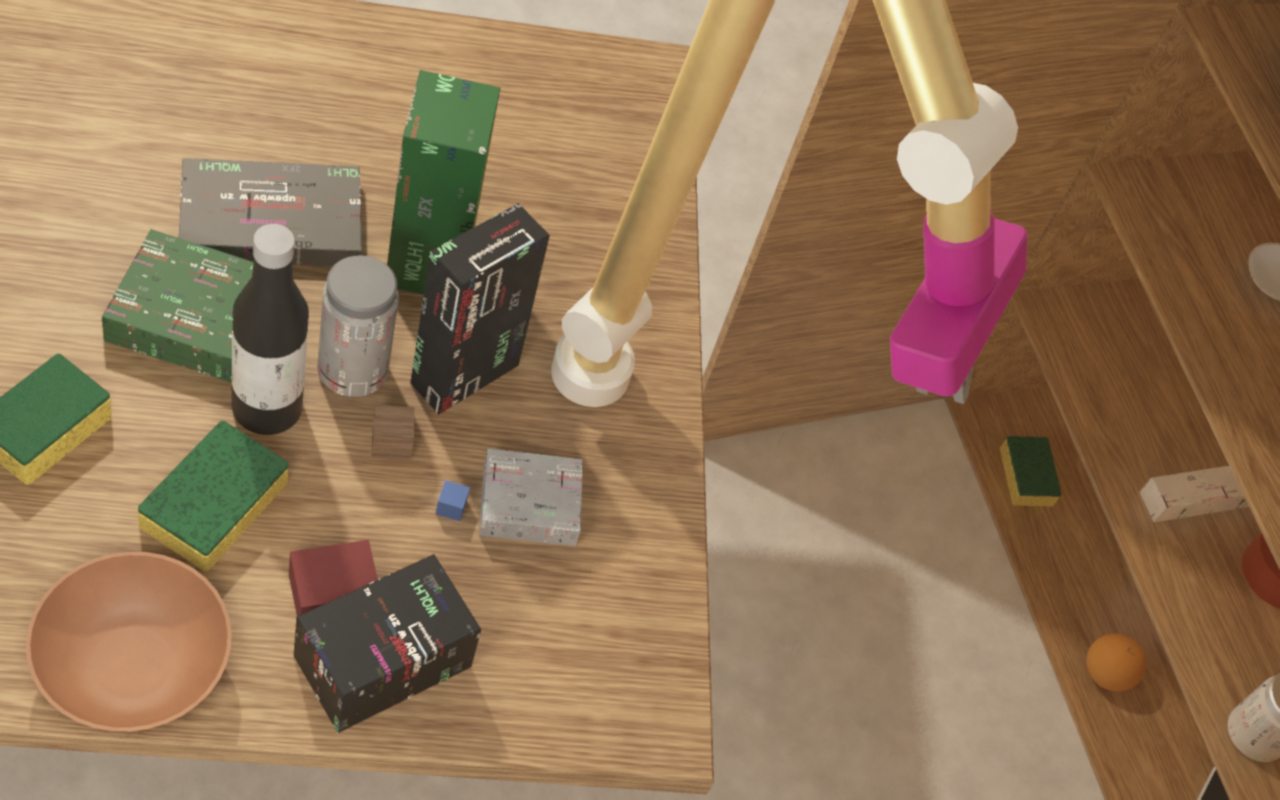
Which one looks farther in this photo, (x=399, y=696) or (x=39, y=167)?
(x=39, y=167)

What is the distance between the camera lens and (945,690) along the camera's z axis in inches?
91.59

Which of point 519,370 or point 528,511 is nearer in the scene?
point 528,511

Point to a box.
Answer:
[477,307]

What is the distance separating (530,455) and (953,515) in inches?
42.07

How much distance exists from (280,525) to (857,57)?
0.777m

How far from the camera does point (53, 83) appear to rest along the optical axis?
5.619 ft

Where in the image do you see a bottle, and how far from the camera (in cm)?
(269, 338), 143.2 cm

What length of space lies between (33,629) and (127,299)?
0.319 metres

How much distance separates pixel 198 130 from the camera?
171.5 centimetres

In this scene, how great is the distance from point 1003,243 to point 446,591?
503 mm

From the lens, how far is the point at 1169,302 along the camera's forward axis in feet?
6.767

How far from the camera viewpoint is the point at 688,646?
59.53 inches

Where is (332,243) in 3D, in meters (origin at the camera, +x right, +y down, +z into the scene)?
(-0.278, -0.141, 1.640)

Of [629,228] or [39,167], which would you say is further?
[39,167]

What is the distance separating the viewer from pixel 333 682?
136.2cm

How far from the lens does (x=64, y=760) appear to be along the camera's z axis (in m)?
2.059

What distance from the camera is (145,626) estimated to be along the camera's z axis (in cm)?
142.6

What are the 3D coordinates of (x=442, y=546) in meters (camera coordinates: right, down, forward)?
(-0.165, 0.123, 1.520)
